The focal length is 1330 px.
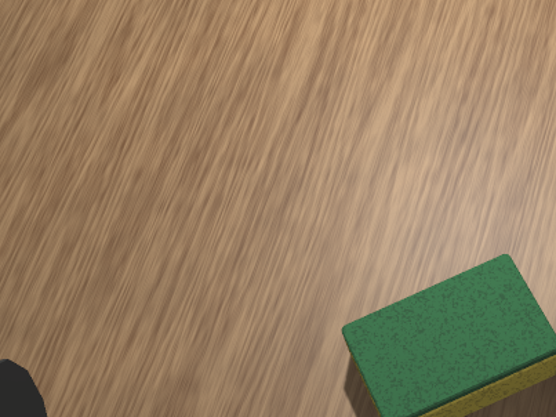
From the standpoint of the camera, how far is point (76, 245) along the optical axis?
857 mm

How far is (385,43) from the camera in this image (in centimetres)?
89.4

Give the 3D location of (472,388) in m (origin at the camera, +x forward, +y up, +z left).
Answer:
(0.710, -0.097, -0.104)

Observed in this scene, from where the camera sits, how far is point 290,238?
824mm

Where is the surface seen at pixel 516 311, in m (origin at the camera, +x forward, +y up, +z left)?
(0.728, -0.057, -0.132)

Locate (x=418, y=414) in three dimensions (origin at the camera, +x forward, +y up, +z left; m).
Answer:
(0.710, -0.111, -0.076)

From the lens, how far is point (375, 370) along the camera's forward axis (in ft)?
2.38

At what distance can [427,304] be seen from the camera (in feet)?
2.44

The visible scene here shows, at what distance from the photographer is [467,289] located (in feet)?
2.44

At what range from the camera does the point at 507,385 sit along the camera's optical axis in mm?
722

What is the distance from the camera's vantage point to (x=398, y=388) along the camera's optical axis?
71.8 cm

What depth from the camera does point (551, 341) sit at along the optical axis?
71.3cm
